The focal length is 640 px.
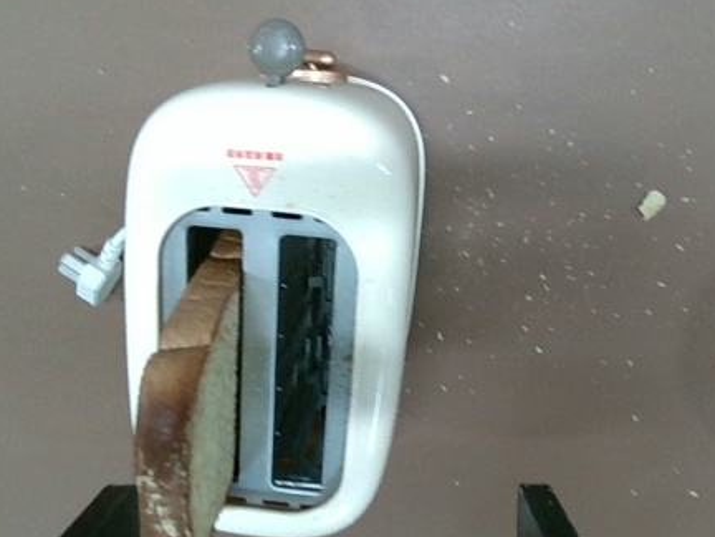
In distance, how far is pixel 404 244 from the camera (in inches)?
10.95

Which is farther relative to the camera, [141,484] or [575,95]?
[575,95]

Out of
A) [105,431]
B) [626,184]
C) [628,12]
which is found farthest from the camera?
[105,431]

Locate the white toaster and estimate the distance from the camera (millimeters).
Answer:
[277, 332], 294 millimeters

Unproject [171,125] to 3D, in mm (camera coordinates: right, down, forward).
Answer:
(-77, -60, 266)

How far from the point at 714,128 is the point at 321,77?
248 mm

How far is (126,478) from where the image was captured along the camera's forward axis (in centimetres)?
51.6

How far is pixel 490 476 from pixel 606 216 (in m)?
0.21

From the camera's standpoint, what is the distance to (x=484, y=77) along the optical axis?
39.9cm

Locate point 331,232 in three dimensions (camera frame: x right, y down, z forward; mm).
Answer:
(-11, -15, 276)

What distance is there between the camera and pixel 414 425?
477mm

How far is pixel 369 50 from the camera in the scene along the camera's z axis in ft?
1.31

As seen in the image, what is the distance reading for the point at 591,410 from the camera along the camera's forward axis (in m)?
0.46

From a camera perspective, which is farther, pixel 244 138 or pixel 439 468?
pixel 439 468

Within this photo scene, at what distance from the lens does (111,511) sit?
137 mm

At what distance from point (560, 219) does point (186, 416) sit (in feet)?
0.94

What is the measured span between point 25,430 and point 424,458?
0.31 metres

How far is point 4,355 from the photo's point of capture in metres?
0.49
